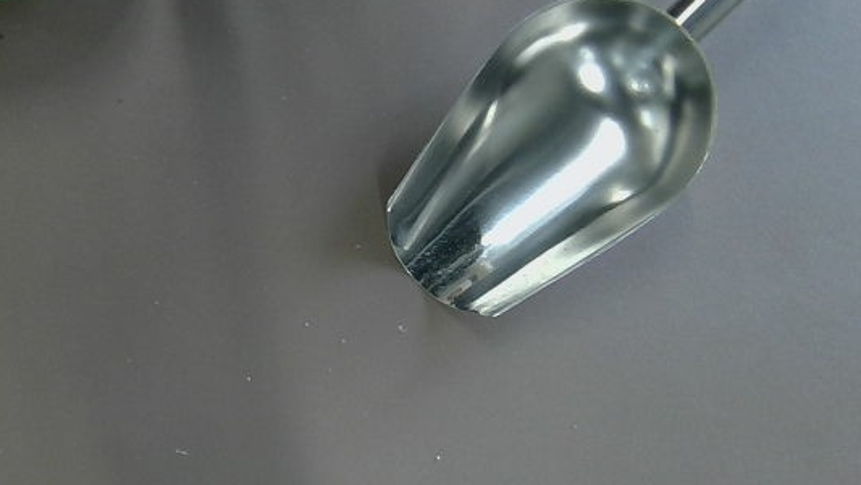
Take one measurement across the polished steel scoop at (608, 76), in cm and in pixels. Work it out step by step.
True size ≈ 9.4 cm
Opposite edges: (533, 15), (705, 156)
Apparent size = sqrt((705 - 533)^2 + (156 - 15)^2) = 222 px
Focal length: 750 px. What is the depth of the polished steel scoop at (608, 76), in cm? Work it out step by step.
Distance = focal length * true size / apparent size = 750 * 9.4 / 222 = 31.8 cm
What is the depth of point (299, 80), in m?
0.348
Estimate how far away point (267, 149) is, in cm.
34.9
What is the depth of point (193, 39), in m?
0.350
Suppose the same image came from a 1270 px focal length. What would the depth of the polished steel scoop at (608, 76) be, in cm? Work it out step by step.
Distance = focal length * true size / apparent size = 1270 * 9.4 / 222 = 53.8 cm
